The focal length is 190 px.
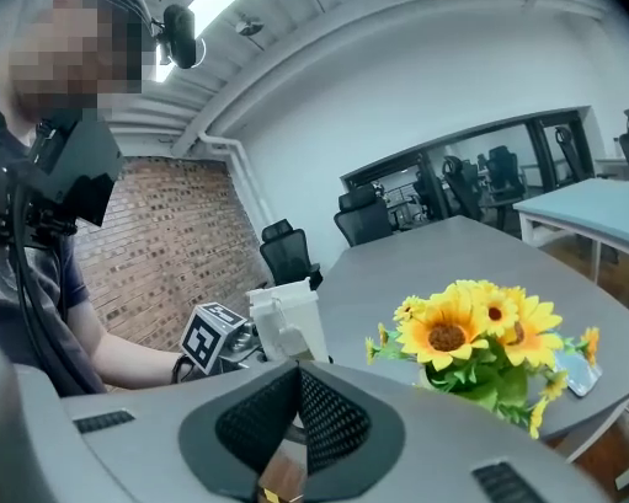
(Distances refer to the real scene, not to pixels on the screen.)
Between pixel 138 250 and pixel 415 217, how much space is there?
9.179 feet

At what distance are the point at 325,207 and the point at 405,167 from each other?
1010 millimetres

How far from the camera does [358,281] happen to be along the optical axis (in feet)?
2.278

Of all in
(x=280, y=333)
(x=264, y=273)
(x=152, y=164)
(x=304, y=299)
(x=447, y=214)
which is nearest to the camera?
(x=280, y=333)

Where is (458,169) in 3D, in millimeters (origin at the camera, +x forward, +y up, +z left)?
(1274, 680, -1177)

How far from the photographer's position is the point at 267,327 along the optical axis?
174mm

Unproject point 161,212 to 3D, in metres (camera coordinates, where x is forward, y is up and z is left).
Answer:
(1.406, 0.396, 1.417)

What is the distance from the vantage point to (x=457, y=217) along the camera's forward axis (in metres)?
0.988

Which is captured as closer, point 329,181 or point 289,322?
point 289,322

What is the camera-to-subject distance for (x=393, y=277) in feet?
1.991

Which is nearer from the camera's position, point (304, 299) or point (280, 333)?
point (280, 333)

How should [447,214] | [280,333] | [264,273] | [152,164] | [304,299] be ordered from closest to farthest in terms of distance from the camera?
[280,333] → [304,299] → [152,164] → [447,214] → [264,273]

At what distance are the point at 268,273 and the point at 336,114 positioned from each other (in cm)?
213.0

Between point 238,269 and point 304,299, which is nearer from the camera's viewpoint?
point 304,299

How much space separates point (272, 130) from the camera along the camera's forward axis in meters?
2.043

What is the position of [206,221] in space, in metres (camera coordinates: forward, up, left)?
(1.849, 0.343, 1.189)

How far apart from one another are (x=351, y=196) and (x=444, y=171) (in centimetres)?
84.6

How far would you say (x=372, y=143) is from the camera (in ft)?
5.708

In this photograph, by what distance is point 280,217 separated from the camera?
233.2 cm

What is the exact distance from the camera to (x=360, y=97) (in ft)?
5.354

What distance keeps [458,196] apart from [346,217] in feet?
3.197

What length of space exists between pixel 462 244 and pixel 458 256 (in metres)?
0.118

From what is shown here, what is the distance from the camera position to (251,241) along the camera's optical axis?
2.418 meters
